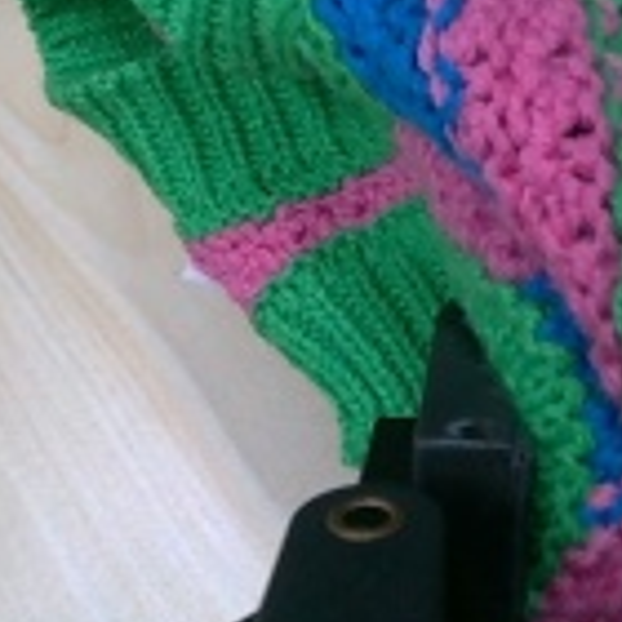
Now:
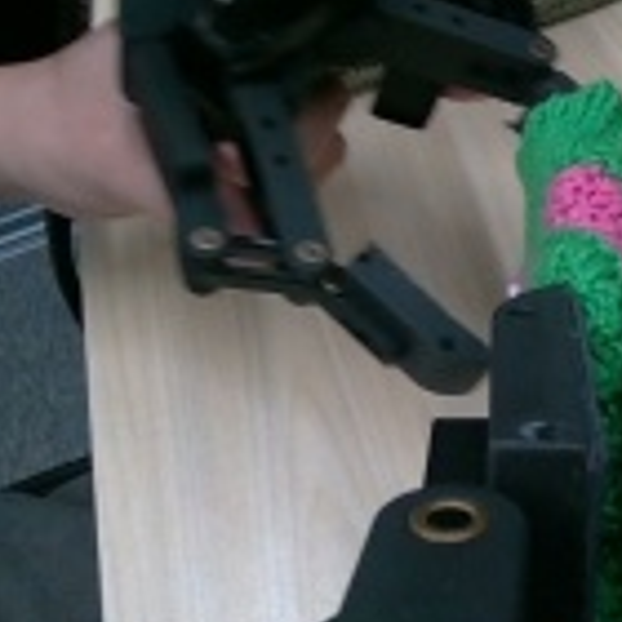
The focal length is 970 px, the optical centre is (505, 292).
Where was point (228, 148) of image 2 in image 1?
out of view
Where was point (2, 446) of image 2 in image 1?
out of view
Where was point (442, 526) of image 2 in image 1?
on the gripper
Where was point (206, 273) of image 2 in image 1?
moved
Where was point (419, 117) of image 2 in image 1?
moved
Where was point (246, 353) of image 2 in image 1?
out of view
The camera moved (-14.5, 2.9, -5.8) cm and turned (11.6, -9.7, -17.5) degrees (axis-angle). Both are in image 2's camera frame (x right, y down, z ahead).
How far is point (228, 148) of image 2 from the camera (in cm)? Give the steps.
Match in image 1: out of view, so can't triangulate
Depth by eye ≈ 23.3 cm
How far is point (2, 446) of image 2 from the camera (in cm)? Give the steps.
Match in image 1: out of view, so can't triangulate
Depth by eye ≈ 112.1 cm
